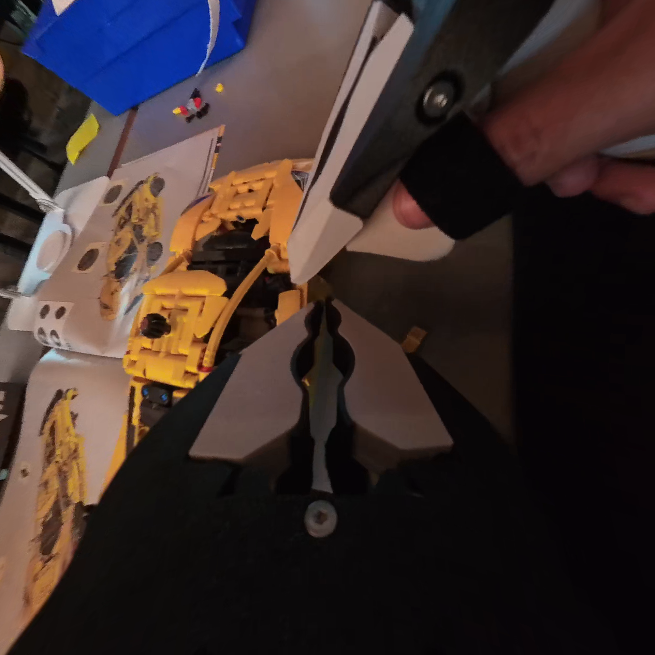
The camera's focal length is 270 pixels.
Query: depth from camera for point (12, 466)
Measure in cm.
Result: 30.3 cm.
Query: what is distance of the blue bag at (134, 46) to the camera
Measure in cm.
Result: 32.4 cm.
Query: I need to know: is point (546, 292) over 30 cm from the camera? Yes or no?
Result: No.
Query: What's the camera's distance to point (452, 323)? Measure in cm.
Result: 15.3 cm.
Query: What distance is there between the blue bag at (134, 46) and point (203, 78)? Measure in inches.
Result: 3.0 in.
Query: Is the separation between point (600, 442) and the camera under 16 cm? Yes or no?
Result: Yes.
